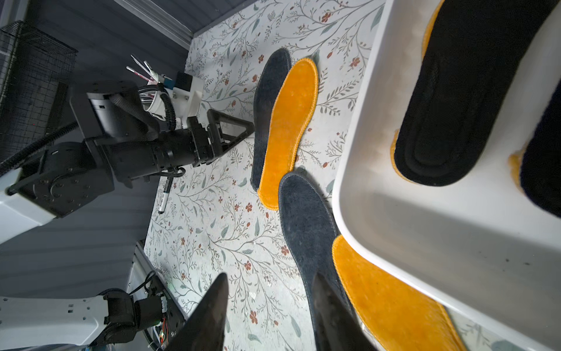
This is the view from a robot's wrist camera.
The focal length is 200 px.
The vertical component of the black insole at <484, 32>'s offset from the gripper axis, in the wrist image, is 11.4 cm up.
Along where the gripper points, the separation between its tips and the black insole at <484, 32> is 15.3 cm.
The lateral shift required before the jaws line up with the black insole at <484, 32> is 19.3 cm to the right.
